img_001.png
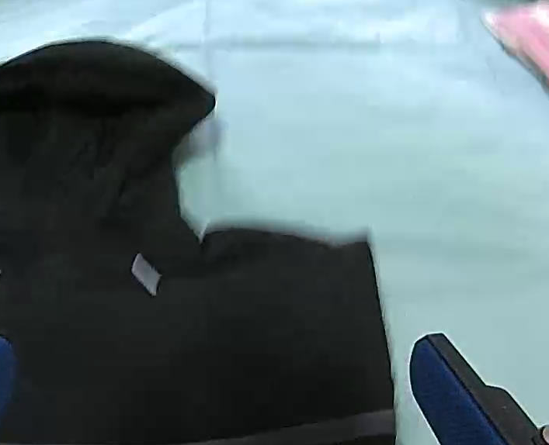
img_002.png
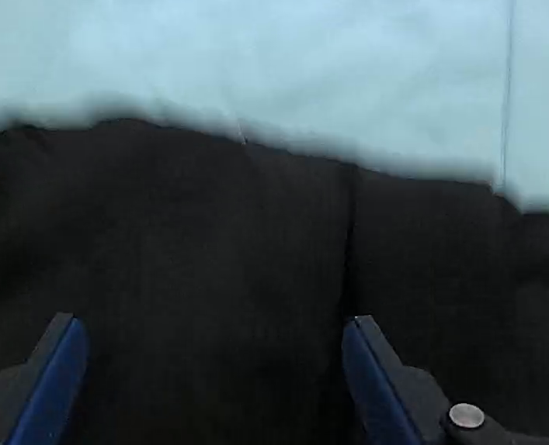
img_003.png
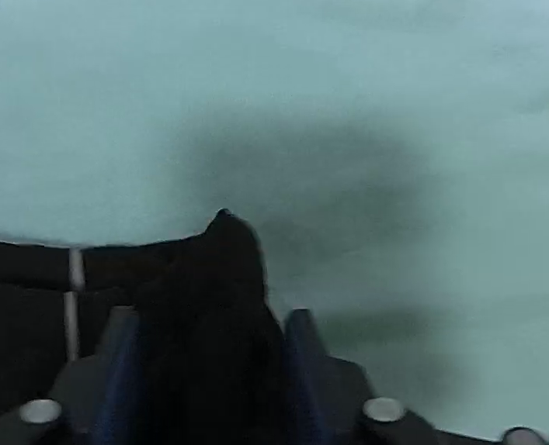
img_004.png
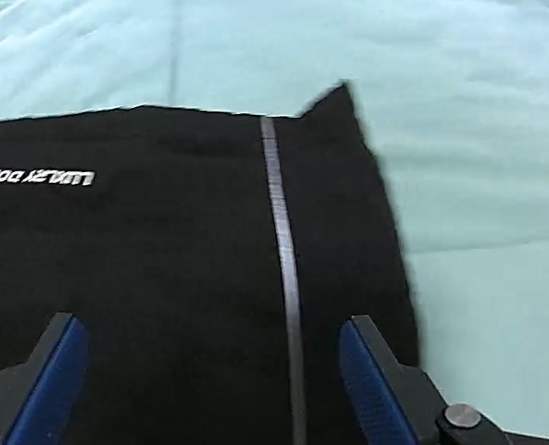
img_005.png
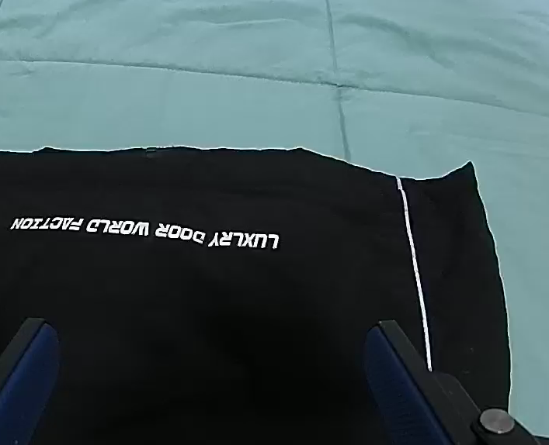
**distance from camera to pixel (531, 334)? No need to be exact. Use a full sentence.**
Seen from the camera, pixel (531, 334) lies at a depth of 38 cm.

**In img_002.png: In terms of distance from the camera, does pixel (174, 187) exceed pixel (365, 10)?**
no

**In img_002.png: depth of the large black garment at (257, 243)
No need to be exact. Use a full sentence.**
Looking through the camera, the large black garment at (257, 243) is about 26 cm away.

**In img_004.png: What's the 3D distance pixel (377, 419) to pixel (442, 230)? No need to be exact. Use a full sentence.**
The vector from pixel (377, 419) to pixel (442, 230) has a length of 27 cm.

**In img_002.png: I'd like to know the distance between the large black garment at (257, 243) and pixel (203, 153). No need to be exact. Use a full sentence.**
The distance separating the large black garment at (257, 243) and pixel (203, 153) is roughly 7 cm.

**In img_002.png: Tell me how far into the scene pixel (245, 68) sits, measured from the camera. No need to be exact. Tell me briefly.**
Pixel (245, 68) lies at roughly 34 cm from the camera.

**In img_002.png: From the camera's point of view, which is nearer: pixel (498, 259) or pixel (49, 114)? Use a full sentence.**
In the comparison between pixel (498, 259) and pixel (49, 114), the closer to the camera is pixel (498, 259).

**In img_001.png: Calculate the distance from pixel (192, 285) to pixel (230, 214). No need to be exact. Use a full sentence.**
The direct distance between pixel (192, 285) and pixel (230, 214) works out to 9 cm.

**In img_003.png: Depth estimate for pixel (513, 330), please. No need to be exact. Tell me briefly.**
Pixel (513, 330) sits 19 cm from the camera.

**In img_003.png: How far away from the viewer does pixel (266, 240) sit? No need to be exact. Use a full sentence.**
As far as I can tell, pixel (266, 240) is 20 cm from the camera.

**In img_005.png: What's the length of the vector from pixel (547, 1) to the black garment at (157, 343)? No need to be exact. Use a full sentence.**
Measured in 3D, the distance from pixel (547, 1) to the black garment at (157, 343) is 68 cm.

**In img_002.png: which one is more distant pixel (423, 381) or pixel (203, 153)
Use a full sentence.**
Between pixel (203, 153) and pixel (423, 381), the one that lies farther from the camera is pixel (203, 153).

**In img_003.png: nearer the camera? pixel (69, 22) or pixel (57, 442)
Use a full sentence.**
Of pixel (57, 442) and pixel (69, 22), the one nearer the lens is pixel (57, 442).

